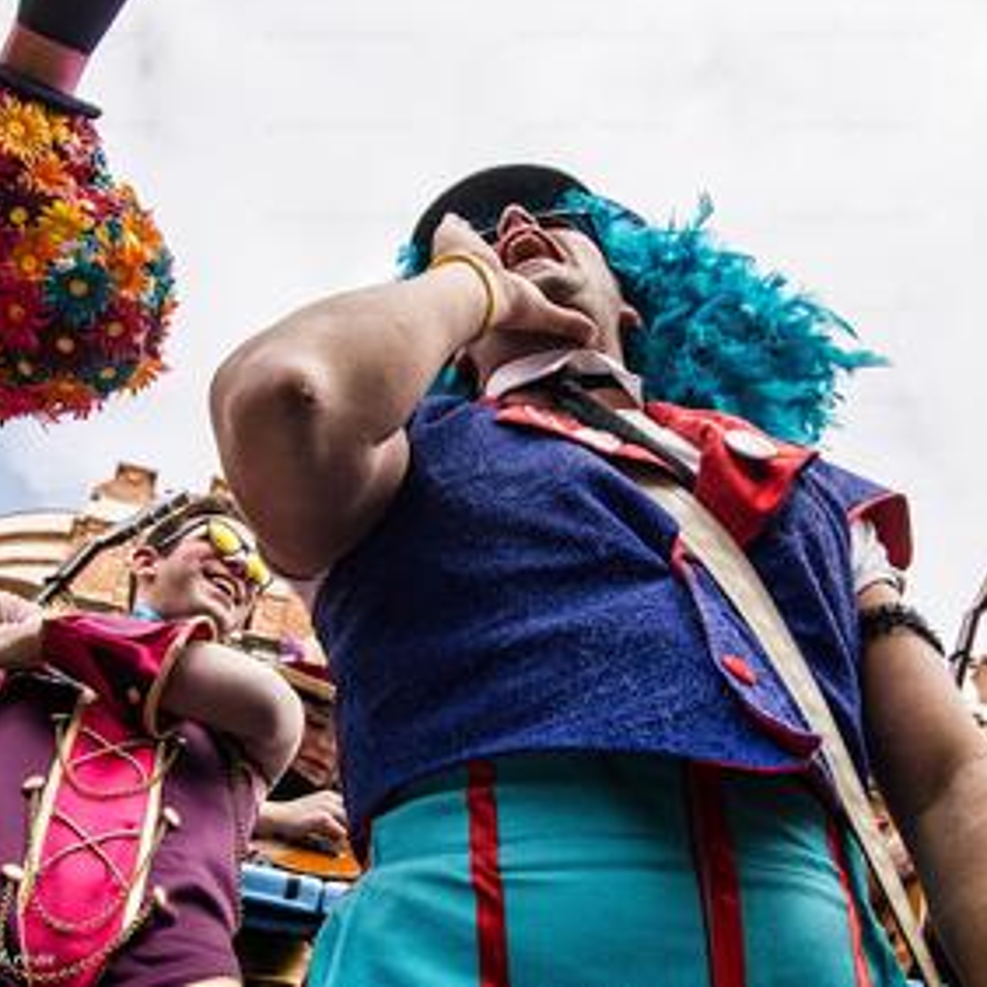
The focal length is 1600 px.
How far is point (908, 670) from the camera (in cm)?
130.2
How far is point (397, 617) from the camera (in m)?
1.216
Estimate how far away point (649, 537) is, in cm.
123.2
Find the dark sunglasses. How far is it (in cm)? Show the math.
Location: (551, 225)
Edges: (474, 229), (593, 222)
Span in pixels = √((593 − 474)² + (229 − 222)²) = 119 px
True span ≈ 12.4 cm
Distance from the camera = focal length × true span / span in pixels = 1600 × 12.4 / 119 = 166.7 cm
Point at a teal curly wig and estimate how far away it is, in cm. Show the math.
Location: (715, 327)
Edges: (407, 246), (838, 386)
Span in pixels = √((838 − 407)² + (386 − 246)²) = 453 px
True span ≈ 51.3 cm
Distance from the camera = focal length × true span / span in pixels = 1600 × 51.3 / 453 = 181.2 cm
